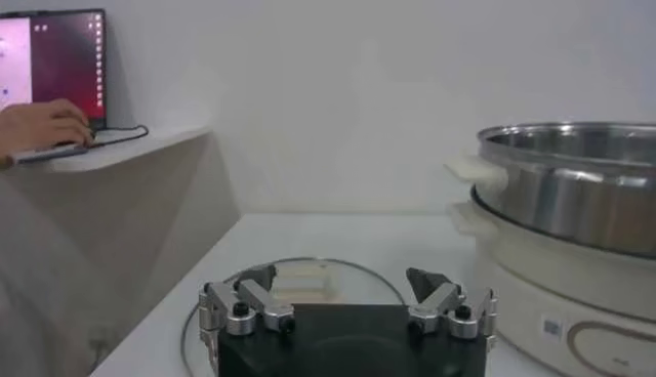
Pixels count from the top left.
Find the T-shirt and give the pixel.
no T-shirt in this image
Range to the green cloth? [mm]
green cloth not found
